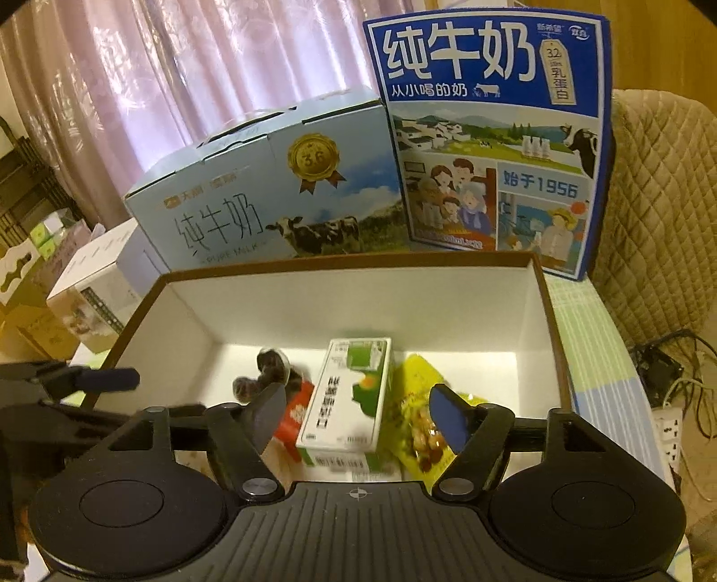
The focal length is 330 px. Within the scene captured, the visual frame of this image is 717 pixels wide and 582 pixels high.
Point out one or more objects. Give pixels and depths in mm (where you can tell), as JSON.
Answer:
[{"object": "light blue milk case", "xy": [269, 188], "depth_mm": 293}, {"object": "dark blue milk case", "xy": [493, 134], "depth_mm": 261}, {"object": "yellow snack bag", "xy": [417, 417], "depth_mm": 246}, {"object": "purple sweet-potato pack", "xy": [265, 372], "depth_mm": 288}, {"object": "quilted chair", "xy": [663, 202]}, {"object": "open brown-rimmed box", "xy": [359, 305], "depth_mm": 275}]

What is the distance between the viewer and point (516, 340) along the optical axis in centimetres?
26.7

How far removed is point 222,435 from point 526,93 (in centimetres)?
30.9

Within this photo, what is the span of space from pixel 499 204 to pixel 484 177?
33mm

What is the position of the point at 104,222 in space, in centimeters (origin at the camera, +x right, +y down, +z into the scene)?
(-130.9, -45.4, 132.5)

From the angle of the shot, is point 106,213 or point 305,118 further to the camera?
point 106,213

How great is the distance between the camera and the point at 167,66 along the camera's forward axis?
832mm

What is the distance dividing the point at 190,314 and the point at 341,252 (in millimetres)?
181

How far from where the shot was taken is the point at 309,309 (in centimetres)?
29.2

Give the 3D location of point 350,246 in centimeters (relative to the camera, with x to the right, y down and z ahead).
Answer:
(-0.8, -6.7, 35.1)

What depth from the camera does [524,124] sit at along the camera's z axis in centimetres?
23.5

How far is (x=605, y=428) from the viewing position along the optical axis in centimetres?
21.0

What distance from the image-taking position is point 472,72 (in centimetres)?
22.5

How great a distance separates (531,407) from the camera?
206 millimetres

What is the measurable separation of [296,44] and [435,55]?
99.2 centimetres

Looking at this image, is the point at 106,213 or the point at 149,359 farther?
the point at 106,213

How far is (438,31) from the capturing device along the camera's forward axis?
210 mm

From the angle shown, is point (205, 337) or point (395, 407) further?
point (205, 337)
